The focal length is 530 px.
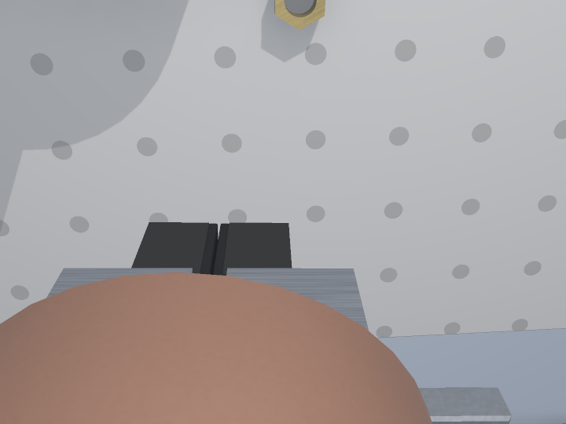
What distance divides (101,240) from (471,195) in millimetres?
151

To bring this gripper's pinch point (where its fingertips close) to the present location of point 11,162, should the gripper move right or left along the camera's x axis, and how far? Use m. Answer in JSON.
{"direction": "left", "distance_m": 0.088}

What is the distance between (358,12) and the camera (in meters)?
0.18

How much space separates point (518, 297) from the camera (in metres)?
0.24

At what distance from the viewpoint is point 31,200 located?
0.21 metres

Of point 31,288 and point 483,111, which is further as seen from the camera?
point 31,288

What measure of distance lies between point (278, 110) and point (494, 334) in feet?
4.17

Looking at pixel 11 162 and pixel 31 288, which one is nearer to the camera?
pixel 11 162

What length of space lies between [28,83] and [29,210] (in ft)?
0.17

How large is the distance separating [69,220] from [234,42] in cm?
9.6

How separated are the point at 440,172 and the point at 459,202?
0.02 meters

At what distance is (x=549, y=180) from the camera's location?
0.698 ft

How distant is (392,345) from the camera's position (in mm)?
1306

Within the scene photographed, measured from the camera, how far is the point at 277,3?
17.0 centimetres

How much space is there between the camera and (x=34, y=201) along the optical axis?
207mm

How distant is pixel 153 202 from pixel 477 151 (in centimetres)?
12.8

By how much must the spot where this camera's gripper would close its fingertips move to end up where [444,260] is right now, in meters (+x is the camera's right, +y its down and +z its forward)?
(0.083, 0.009, 0.108)

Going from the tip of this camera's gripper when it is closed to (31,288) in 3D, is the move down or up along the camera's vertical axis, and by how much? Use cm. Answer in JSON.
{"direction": "down", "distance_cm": 2.0}

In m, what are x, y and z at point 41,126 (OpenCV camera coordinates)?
(-0.088, -0.031, 0.194)

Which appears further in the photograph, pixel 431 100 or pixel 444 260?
pixel 444 260

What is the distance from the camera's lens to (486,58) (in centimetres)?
18.9

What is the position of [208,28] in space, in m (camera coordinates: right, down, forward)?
(-0.025, -0.062, 0.181)

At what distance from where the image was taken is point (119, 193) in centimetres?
20.7

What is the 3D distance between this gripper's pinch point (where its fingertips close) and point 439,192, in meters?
0.12

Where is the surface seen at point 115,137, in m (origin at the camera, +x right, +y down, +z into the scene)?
(-0.062, -0.027, 0.197)
